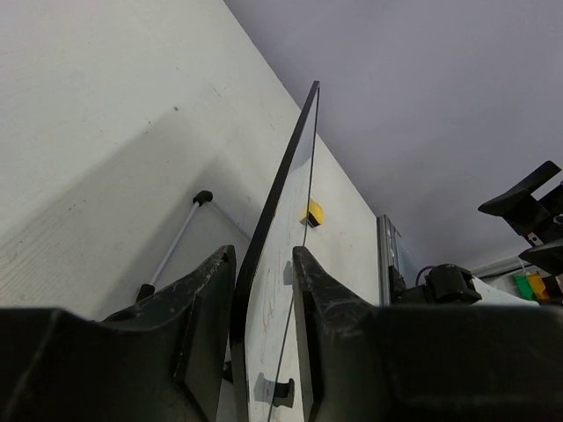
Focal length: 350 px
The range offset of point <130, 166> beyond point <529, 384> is 28 cm.
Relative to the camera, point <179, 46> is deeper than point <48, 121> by 20 cm.
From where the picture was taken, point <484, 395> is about 3 cm away.
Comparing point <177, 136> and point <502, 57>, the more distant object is point <502, 57>.
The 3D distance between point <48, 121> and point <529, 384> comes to 32 cm.
